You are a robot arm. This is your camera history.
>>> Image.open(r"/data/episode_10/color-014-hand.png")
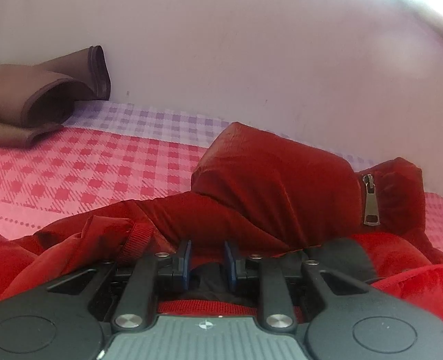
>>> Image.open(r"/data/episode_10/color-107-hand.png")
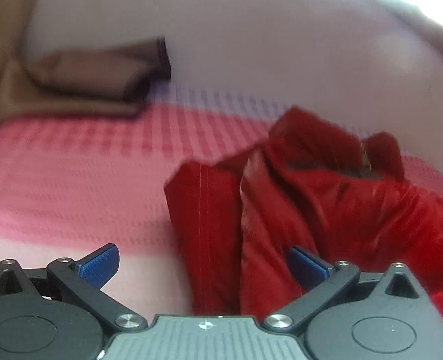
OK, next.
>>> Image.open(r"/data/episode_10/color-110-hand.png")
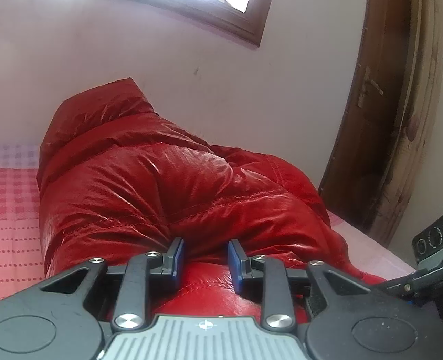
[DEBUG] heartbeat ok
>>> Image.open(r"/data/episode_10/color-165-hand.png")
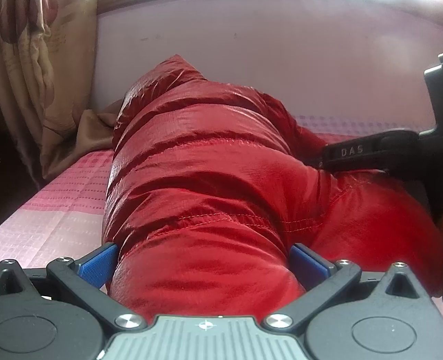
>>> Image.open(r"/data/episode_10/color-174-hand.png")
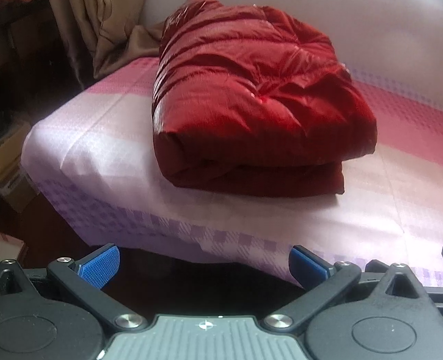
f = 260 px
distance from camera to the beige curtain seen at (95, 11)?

61.0 centimetres

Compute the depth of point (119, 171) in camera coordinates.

38.6 centimetres

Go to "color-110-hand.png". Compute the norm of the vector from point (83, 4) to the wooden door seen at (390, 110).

125.0 centimetres

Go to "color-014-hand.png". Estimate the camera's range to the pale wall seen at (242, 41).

34.8 centimetres

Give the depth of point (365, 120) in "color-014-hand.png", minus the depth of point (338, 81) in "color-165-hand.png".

-8.3 centimetres

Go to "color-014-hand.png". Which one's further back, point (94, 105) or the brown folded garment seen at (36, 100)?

point (94, 105)

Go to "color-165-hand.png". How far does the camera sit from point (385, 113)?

54.4 centimetres

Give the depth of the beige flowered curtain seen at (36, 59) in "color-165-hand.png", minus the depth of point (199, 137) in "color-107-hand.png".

12.1 centimetres

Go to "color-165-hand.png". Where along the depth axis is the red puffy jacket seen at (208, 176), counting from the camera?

16.5 centimetres

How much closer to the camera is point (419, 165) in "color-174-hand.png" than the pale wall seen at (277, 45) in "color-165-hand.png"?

15.2 centimetres

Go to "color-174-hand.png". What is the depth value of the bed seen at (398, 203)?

32.8 centimetres

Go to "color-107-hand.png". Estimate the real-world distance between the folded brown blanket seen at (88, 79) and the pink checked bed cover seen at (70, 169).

15.4 centimetres

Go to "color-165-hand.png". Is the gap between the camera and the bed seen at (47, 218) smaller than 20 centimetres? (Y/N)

N

